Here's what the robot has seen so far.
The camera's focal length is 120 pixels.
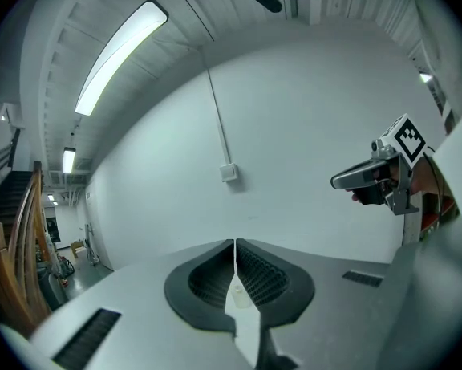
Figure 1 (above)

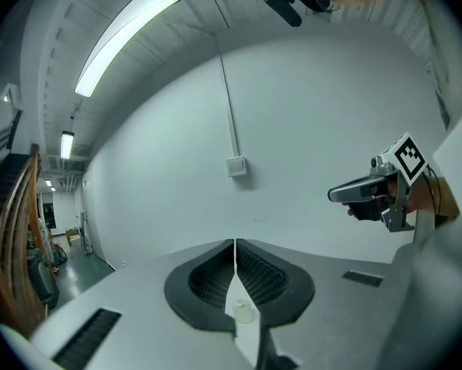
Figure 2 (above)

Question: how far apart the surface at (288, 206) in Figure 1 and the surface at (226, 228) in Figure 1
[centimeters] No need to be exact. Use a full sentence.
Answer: distance from the surface at (288, 206) in Figure 1 to the surface at (226, 228) in Figure 1 is roughly 38 cm

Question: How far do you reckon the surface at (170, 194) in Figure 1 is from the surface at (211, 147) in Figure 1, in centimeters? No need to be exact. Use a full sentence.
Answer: The vector from the surface at (170, 194) in Figure 1 to the surface at (211, 147) in Figure 1 has a length of 47 cm.

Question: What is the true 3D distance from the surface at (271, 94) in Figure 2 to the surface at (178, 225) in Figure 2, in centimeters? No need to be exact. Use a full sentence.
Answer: Taking depth into account, the surface at (271, 94) in Figure 2 and the surface at (178, 225) in Figure 2 are 95 cm apart.

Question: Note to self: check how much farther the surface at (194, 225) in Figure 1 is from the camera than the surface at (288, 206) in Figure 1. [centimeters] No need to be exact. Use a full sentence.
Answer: The additional distance from the camera to the surface at (194, 225) in Figure 1, beyond the surface at (288, 206) in Figure 1, is 21 cm.

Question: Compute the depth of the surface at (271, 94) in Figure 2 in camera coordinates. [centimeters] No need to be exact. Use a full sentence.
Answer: The distance from the camera to the surface at (271, 94) in Figure 2 is 52 cm.

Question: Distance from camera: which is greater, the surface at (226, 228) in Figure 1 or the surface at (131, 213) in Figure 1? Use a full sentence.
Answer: Comparing how far the surface at (226, 228) in Figure 1 and the surface at (131, 213) in Figure 1 are from the camera, the farther is the surface at (131, 213) in Figure 1.

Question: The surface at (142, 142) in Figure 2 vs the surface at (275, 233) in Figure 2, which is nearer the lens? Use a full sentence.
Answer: Of the two, the surface at (142, 142) in Figure 2 and the surface at (275, 233) in Figure 2, the one nearest the camera is the surface at (275, 233) in Figure 2.

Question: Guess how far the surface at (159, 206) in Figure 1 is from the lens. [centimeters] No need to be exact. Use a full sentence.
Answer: The camera sees the surface at (159, 206) in Figure 1 at a depth of 92 cm.

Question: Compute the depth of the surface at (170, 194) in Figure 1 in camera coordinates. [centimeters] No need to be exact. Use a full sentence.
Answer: The camera sees the surface at (170, 194) in Figure 1 at a depth of 87 cm.

